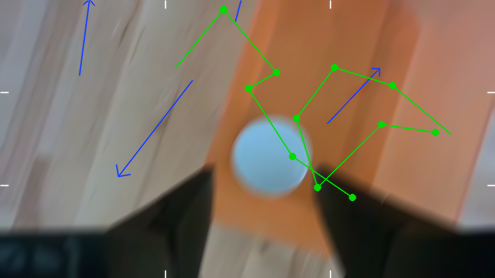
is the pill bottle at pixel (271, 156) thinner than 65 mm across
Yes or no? yes
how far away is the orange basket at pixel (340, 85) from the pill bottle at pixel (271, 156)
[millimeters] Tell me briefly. About 106 mm apart.
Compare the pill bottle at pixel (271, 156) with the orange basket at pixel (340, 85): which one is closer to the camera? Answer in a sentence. The pill bottle is in front.
